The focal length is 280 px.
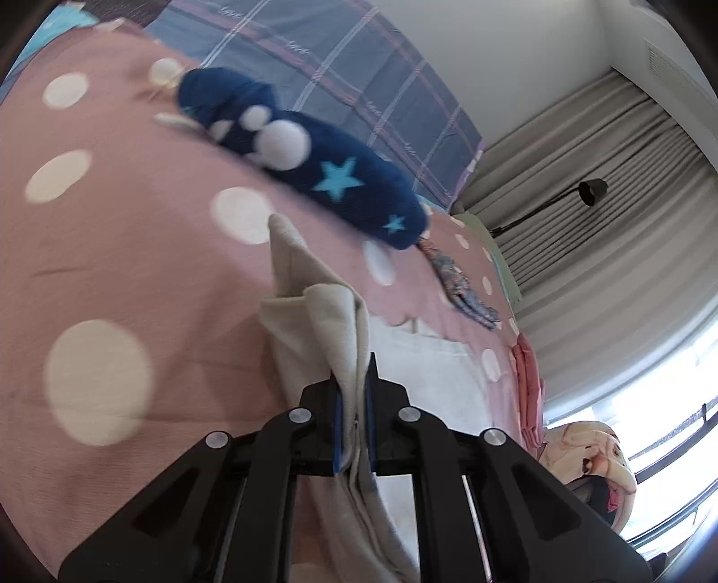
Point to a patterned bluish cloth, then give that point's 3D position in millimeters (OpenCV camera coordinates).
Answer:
[458, 287], at (191, -8, 492)

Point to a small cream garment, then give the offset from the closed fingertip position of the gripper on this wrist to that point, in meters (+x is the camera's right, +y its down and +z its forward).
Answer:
(314,314), offset (-0.017, -0.025, -0.015)

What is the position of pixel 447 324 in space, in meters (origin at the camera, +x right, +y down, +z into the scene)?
(0.155, 0.054, 0.449)

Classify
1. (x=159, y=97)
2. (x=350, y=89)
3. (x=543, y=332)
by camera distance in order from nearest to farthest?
(x=159, y=97)
(x=350, y=89)
(x=543, y=332)

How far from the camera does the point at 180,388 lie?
12.7 centimetres

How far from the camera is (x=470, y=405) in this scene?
0.37 m

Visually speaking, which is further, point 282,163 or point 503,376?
point 503,376

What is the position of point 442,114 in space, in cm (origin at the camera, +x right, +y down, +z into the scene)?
(37.7, -77.3, 98.0)

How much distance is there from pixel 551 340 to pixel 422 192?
97.5 cm

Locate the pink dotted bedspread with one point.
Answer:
(112,202)

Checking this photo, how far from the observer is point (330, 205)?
0.33m

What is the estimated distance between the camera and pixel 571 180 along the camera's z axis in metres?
1.08

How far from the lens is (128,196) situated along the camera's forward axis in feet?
0.49

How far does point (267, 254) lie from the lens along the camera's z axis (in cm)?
23.1

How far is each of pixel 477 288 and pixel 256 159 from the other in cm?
76.9

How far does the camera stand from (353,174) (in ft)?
0.99

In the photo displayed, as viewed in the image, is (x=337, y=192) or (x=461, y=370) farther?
(x=461, y=370)

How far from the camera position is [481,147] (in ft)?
4.02

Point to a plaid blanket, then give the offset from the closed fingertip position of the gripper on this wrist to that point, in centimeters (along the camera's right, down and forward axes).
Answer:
[337, 58], offset (-5.8, -76.4, 50.5)

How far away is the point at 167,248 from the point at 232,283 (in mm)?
57

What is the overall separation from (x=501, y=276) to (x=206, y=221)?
116.9 centimetres
